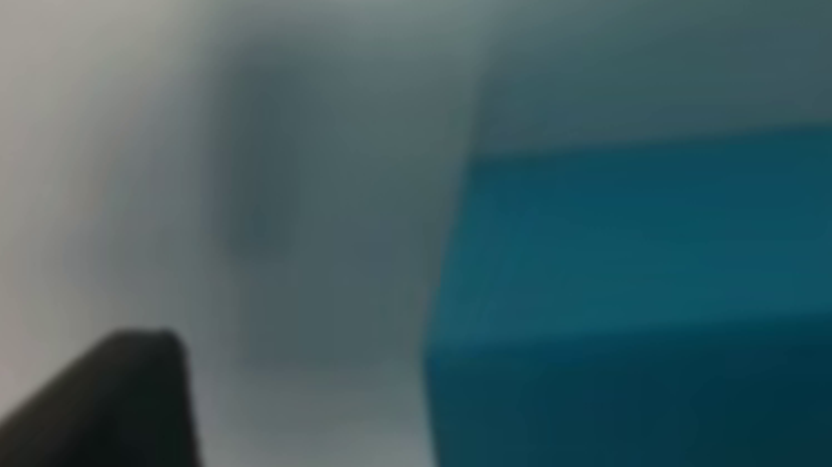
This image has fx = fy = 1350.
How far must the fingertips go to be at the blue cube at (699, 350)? Approximately 0.023 meters.
